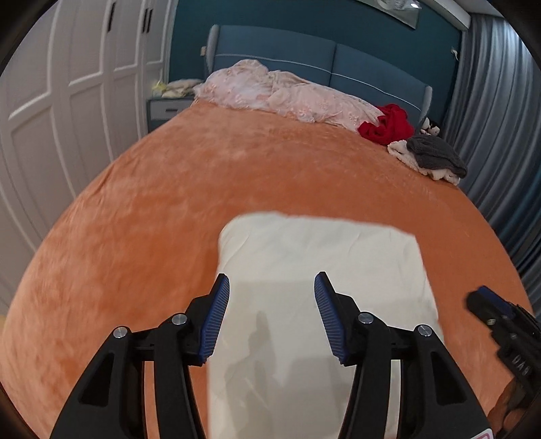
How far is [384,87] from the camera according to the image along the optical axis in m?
1.21

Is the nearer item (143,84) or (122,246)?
(122,246)

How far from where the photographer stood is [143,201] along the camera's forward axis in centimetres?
37.7

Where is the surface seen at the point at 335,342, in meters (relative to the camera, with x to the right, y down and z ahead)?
(0.024, 0.043, 0.068)

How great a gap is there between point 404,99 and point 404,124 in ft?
1.70

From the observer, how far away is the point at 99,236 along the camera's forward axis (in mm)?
290

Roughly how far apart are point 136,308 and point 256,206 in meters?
0.30

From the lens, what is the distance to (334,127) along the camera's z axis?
1.05 meters

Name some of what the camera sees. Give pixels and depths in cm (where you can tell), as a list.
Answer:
- headboard (321, 57): 114.4 cm
- orange bed cover (169, 202): 38.9 cm
- folded white garment (321, 266)
- red garment (385, 124): 104.5 cm

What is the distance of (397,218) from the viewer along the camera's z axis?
495mm

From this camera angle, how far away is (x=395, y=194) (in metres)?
0.59

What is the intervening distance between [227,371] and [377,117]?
144.0 cm

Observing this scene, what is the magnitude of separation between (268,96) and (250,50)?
56.6 cm

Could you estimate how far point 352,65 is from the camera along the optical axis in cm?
115.6

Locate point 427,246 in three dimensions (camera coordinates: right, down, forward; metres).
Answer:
(0.407, 0.047, 0.433)

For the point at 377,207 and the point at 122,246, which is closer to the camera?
the point at 122,246

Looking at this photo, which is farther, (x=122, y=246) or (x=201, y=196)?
(x=201, y=196)

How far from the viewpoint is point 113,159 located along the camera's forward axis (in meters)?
1.05
